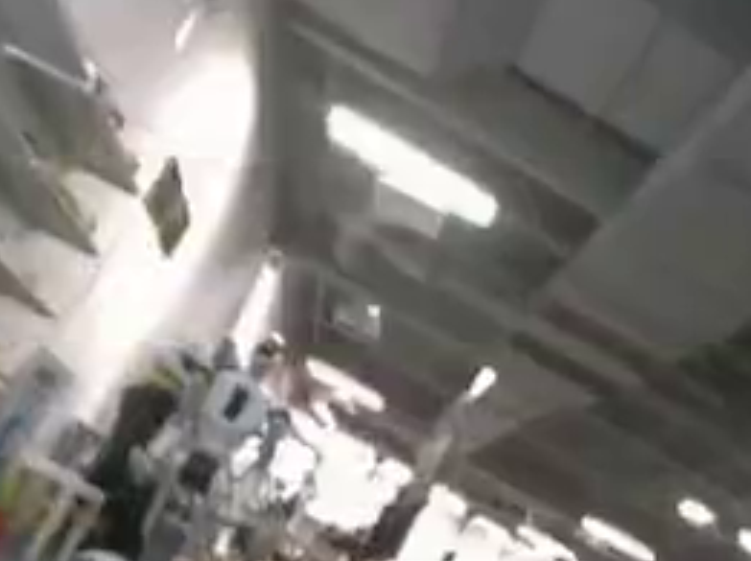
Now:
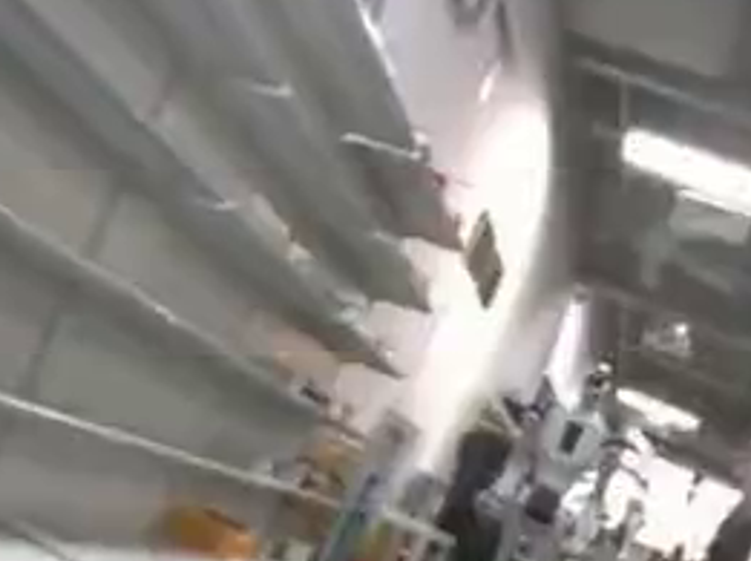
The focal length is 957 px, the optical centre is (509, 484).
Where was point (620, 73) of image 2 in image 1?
[334, 48]
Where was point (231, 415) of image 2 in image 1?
out of view
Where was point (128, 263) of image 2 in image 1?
out of view
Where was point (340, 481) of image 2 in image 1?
out of view
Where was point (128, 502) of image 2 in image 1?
out of view
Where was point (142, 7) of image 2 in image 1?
out of view
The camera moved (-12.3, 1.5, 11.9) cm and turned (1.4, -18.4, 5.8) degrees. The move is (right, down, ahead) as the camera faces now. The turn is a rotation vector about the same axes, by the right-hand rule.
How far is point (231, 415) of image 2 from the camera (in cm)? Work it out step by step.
In image 1: out of view, so can't triangulate
Depth by eye ≈ 341.0 cm
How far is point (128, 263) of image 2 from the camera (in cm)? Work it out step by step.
In image 1: out of view, so can't triangulate
Depth by eye ≈ 249.1 cm
